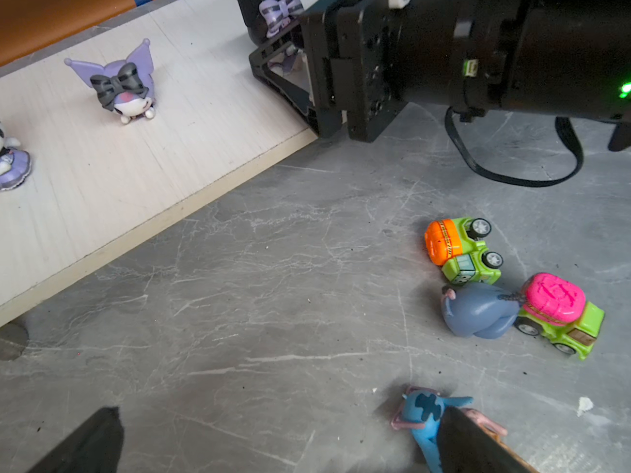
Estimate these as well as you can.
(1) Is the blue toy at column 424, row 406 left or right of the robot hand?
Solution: Right
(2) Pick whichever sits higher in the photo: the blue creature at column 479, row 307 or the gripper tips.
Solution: The blue creature at column 479, row 307
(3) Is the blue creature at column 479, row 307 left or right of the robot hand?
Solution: Right
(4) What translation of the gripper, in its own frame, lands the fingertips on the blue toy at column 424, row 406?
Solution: Right 8.4 centimetres, down 7.4 centimetres, forward 6.3 centimetres
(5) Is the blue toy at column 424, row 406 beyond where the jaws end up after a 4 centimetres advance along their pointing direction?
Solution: Yep
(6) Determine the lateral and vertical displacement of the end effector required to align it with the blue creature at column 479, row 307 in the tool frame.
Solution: Right 12.5 centimetres, down 3.6 centimetres
